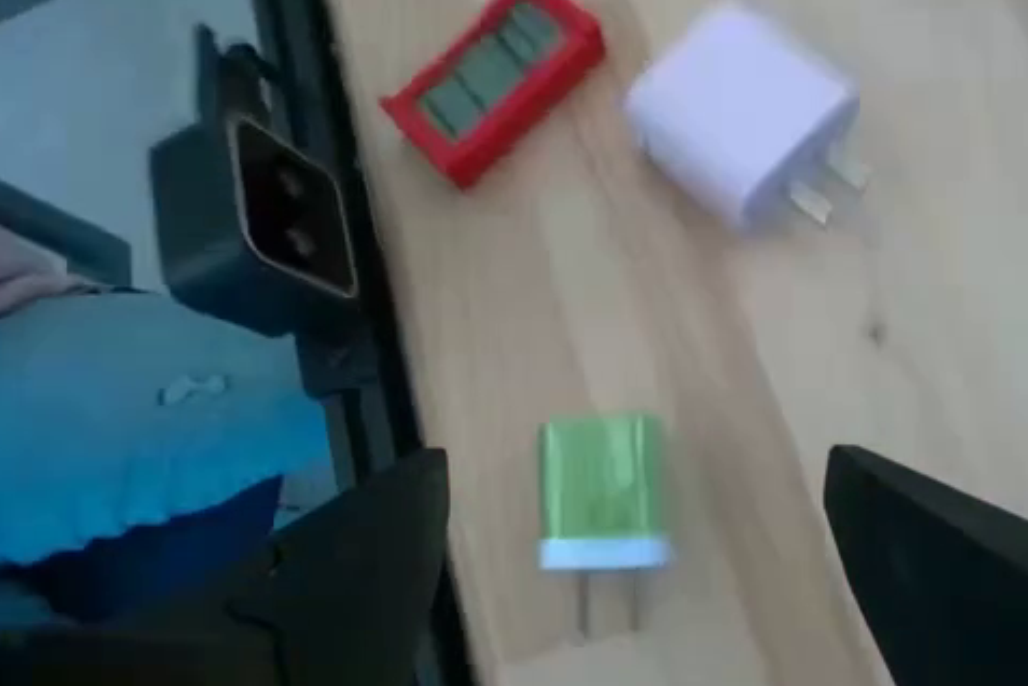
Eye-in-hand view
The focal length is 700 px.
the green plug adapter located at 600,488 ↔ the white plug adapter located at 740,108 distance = 10 cm
